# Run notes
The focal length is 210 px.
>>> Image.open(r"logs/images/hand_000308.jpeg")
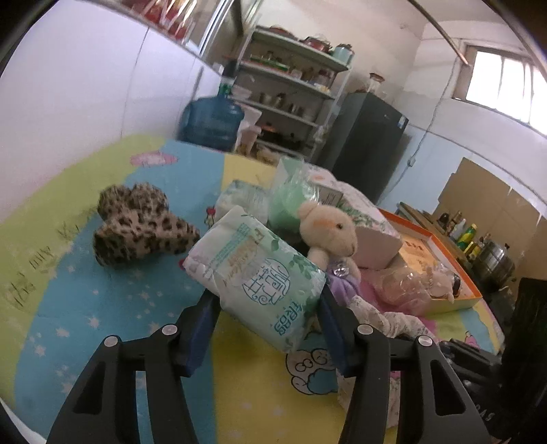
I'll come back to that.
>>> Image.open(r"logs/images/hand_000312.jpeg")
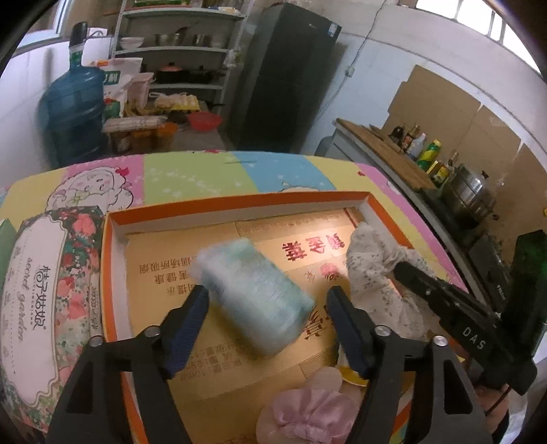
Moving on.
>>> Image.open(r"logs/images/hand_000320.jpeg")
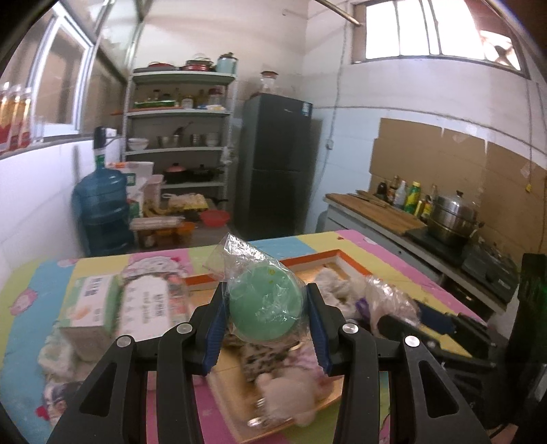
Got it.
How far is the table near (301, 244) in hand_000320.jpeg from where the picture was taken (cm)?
48.8 cm or so.
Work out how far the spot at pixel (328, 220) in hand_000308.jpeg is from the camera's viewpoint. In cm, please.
It's 15.6 cm away.
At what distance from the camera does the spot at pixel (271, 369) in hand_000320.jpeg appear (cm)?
Roughly 16.7 cm.
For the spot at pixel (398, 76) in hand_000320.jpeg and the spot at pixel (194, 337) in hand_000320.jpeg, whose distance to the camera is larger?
It would be the spot at pixel (398, 76) in hand_000320.jpeg.
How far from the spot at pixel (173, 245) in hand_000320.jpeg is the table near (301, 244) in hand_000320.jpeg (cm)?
Looks like 70.2 cm.
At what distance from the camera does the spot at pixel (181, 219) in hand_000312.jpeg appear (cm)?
The camera is 16.4 cm from the spot at pixel (181, 219) in hand_000312.jpeg.
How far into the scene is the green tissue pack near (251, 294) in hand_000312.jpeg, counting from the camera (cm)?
It's about 12.2 cm away.
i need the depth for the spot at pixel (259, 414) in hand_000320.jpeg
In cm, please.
It's about 13.0 cm away.
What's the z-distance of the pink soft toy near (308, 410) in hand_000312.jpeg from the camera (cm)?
It's 8.4 cm away.
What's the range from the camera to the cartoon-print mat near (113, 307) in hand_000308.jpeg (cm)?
Looks like 10.2 cm.
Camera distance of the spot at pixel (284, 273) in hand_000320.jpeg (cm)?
10.8 cm.
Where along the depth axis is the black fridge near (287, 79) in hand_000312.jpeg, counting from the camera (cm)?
That's 140.0 cm.
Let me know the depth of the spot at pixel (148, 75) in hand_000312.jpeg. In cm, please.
Estimated at 80.8 cm.
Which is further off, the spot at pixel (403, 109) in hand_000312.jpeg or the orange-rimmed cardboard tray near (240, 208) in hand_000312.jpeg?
It would be the spot at pixel (403, 109) in hand_000312.jpeg.
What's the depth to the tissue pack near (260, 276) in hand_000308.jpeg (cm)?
Roughly 10.6 cm.
